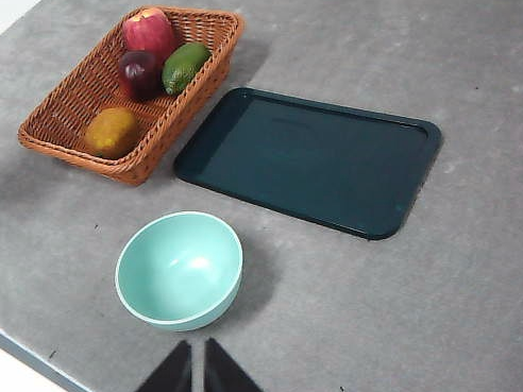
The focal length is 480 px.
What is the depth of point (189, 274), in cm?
48.3
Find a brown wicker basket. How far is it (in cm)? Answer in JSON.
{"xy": [74, 105], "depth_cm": 65.0}
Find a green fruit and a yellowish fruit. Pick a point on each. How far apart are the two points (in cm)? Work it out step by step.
Green fruit: pixel (185, 64), depth ≈ 60.6 cm
Yellowish fruit: pixel (112, 131), depth ≈ 57.6 cm
Difference in the image plane ≈ 12.6 cm
Depth difference = 60.6 - 57.6 = 3.0 cm
Straight-line distance = √(difference in the image plane² + depth difference²) = √(12.6² + 3.0²) = 13.0 cm
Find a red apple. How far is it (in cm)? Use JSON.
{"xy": [151, 31], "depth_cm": 64.6}
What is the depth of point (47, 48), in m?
0.83
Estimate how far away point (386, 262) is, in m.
0.45
